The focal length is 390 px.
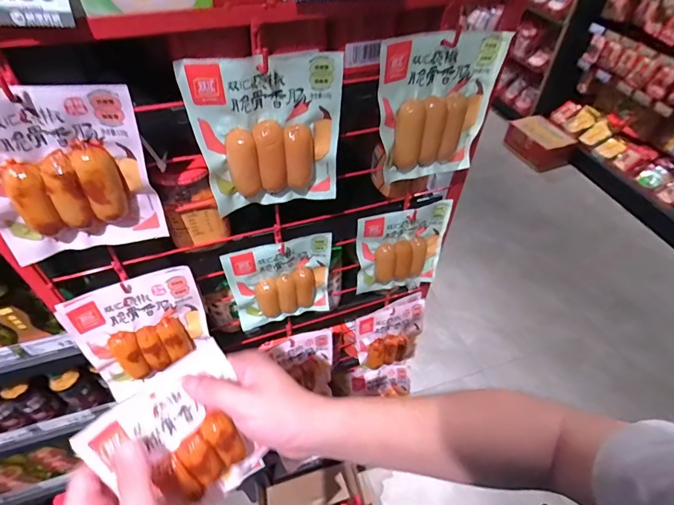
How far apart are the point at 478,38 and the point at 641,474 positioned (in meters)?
0.363

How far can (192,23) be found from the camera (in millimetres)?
276

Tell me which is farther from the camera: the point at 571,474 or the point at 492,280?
the point at 492,280

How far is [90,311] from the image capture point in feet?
1.328

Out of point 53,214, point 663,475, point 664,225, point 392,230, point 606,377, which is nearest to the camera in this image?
point 663,475

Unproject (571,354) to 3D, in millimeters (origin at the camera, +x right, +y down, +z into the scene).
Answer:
(1007, 438, 1685)

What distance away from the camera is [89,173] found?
1.007 feet

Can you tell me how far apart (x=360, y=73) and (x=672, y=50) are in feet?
8.381

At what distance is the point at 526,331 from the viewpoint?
176.7 centimetres

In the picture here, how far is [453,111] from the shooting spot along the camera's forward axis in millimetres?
388

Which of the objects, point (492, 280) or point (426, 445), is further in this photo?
point (492, 280)

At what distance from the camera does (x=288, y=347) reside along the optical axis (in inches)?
24.01

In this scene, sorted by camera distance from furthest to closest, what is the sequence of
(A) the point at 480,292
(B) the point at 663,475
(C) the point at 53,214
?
(A) the point at 480,292 → (C) the point at 53,214 → (B) the point at 663,475

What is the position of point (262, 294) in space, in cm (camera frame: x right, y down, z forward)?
(-9.5, 5.4, 50.5)

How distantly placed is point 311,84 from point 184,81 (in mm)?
100

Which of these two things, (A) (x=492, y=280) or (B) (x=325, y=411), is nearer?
(B) (x=325, y=411)

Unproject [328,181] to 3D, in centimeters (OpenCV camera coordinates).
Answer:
(-0.8, -7.3, 40.2)

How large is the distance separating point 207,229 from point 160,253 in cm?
6.0

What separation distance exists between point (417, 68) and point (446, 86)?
0.135ft

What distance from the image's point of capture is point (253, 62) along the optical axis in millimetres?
305

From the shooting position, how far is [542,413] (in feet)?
1.163

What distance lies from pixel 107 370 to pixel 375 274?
35.4cm

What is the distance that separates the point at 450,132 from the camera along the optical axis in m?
0.408
